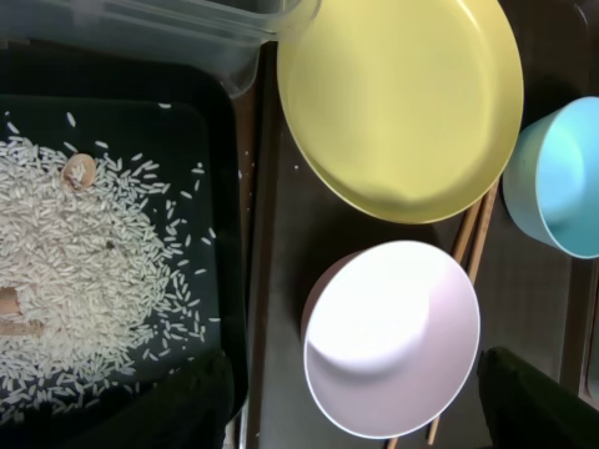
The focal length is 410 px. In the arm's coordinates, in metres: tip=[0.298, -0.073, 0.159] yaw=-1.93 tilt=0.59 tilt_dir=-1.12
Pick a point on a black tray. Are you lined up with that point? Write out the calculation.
Black tray: pixel (34, 85)
Spot straight below the gripper: (242, 273)
Offset right in the image ≈ -0.097 m
Offset up in the image ≈ 0.096 m
Image right, in the arm's axes = (cos(yaw), sin(yaw)) = (cos(-1.93), sin(-1.93)) = (-0.352, -0.936)
Image up, in the arm's axes = (-sin(yaw), cos(yaw)) = (0.936, -0.352)
Move = offset right × image right + offset up × image up = -0.097 × (-0.352, -0.936) + 0.096 × (0.936, -0.352) = (0.124, 0.057) m
New position = tip + move = (0.298, -0.073) + (0.124, 0.057) = (0.422, -0.016) m
Length of the move = √(0.124² + 0.057²) = 0.136 m
Lined up (within 0.02 m)? 0.136 ≥ 0.02, so no
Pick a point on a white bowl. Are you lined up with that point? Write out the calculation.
White bowl: pixel (392, 309)
Spot straight below the gripper: (242, 273)
Offset right in the image ≈ 0.104 m
Offset up in the image ≈ -0.033 m
Image right, in the arm's axes = (cos(yaw), sin(yaw)) = (cos(-1.93), sin(-1.93)) = (-0.352, -0.936)
Image up, in the arm's axes = (-sin(yaw), cos(yaw)) = (0.936, -0.352)
Move = offset right × image right + offset up × image up = 0.104 × (-0.352, -0.936) + (-0.033) × (0.936, -0.352) = (-0.067, -0.086) m
New position = tip + move = (0.298, -0.073) + (-0.067, -0.086) = (0.231, -0.159) m
Length of the move = √((-0.067)² + (-0.086)²) = 0.109 m
Lined up (within 0.02 m)? 0.109 ≥ 0.02, so no
